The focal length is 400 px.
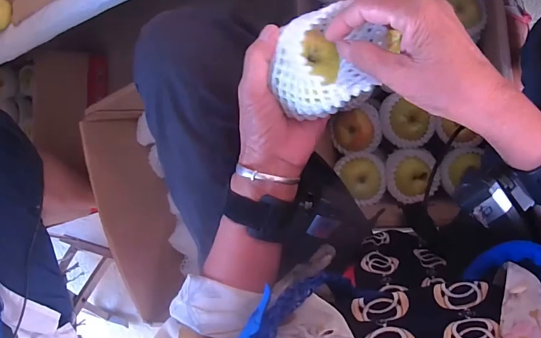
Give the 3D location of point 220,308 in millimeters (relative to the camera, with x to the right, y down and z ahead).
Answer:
(-42, 110, 300)

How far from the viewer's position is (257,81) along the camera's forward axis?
0.934 ft

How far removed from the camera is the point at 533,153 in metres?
0.21

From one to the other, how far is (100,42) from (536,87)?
0.82m

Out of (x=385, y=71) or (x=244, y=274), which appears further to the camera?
(x=244, y=274)

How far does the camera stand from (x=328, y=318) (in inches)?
9.86

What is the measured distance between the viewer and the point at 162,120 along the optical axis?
336mm

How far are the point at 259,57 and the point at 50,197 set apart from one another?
0.57m

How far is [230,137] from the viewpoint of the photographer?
0.34 m

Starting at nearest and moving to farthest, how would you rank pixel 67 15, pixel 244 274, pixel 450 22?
pixel 450 22 → pixel 244 274 → pixel 67 15

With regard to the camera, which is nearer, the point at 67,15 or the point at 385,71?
the point at 385,71

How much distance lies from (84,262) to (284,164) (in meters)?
0.99

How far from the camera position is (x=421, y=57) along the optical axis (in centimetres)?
21.7

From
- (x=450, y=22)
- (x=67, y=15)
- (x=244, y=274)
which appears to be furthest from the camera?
(x=67, y=15)

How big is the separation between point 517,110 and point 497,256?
99 millimetres

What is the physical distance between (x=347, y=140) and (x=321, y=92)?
1.128 feet

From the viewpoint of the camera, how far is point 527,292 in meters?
0.20

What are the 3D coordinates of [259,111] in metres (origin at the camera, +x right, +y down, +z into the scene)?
(-0.008, -0.042, 0.289)

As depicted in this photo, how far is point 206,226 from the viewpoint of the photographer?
36.0cm

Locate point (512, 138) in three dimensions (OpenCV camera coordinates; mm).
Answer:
(146, -19, 208)

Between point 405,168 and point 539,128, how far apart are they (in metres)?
0.34

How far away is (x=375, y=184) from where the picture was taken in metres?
0.58

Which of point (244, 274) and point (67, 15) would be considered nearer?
point (244, 274)
